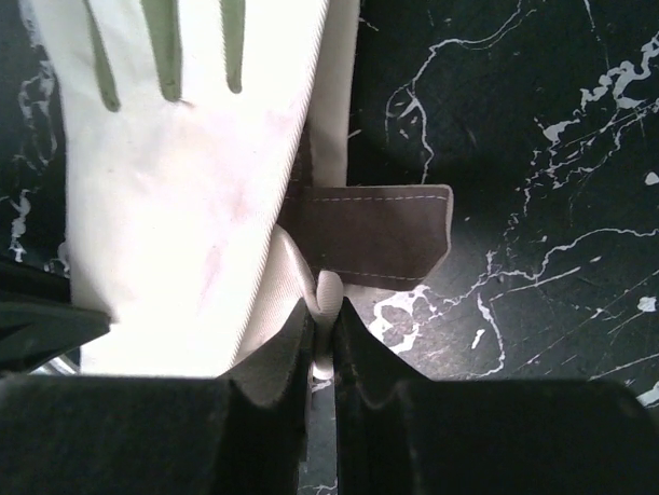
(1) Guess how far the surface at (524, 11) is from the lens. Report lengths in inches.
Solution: Roughly 5.5 in.
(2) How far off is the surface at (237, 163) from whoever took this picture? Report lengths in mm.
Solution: Depth: 170 mm.
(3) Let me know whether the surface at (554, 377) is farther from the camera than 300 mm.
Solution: No.
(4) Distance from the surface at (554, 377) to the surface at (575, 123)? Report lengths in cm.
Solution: Around 10.6 cm, point to point.
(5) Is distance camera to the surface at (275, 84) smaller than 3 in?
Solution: No.
